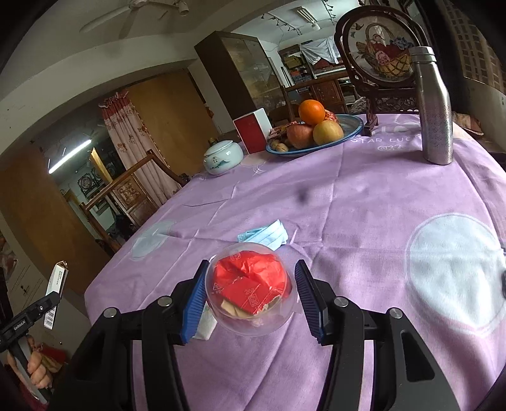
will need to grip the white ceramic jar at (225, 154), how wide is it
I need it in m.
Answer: 0.134 meters
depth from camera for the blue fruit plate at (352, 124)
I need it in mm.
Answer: 509 millimeters
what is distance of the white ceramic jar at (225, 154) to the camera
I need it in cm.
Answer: 59.3 centimeters
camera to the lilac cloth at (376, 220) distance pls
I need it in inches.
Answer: 8.4 inches
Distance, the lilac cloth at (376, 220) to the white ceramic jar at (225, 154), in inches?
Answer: 19.5 inches
